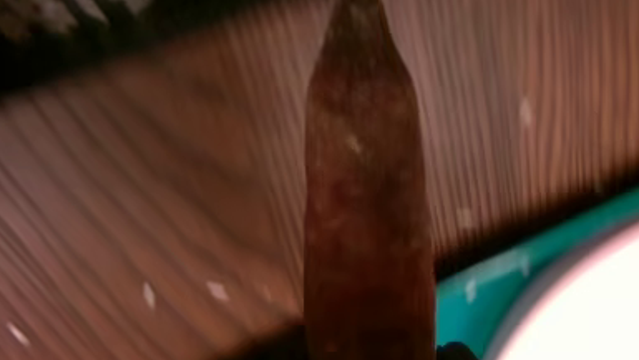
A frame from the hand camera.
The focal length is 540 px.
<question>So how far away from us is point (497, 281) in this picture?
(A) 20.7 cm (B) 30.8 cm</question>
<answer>(A)</answer>
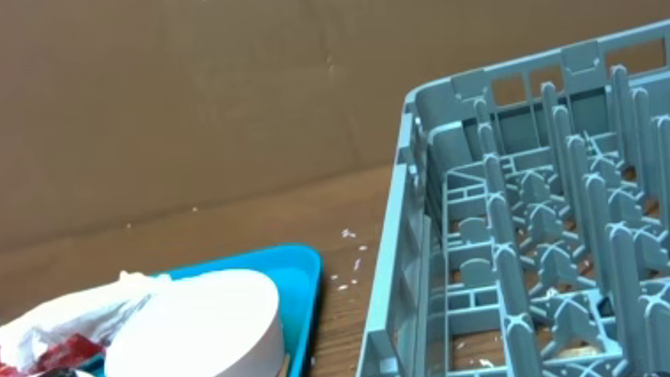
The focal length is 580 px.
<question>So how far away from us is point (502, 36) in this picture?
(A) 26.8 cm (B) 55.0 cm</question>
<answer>(B)</answer>
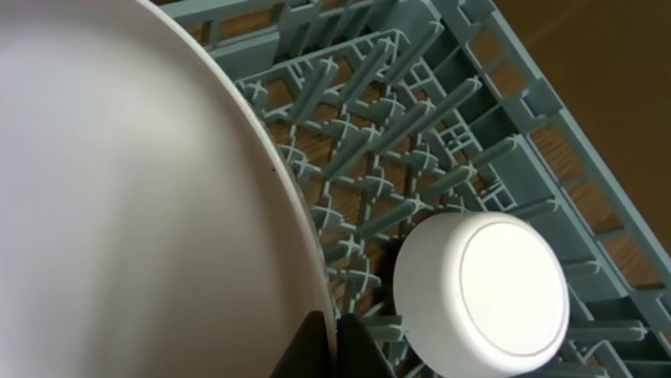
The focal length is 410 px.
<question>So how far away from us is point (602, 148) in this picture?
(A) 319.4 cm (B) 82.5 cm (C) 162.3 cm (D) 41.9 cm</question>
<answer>(D)</answer>
